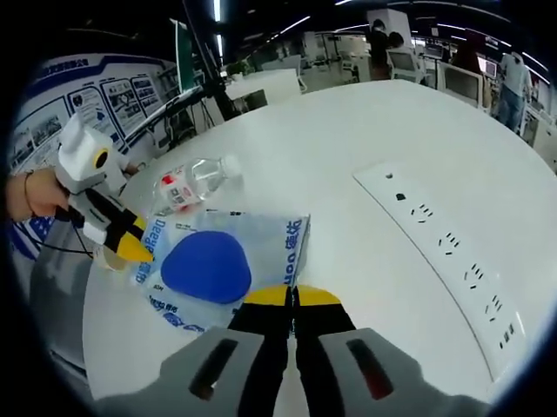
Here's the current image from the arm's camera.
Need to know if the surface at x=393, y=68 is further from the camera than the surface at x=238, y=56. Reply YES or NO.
NO
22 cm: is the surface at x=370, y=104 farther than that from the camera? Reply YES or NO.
YES
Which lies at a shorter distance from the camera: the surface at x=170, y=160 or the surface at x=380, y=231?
The surface at x=380, y=231
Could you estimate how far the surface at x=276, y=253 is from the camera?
15 cm
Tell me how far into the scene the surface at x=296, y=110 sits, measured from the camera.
43 cm
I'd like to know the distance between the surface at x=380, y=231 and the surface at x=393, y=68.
282 cm
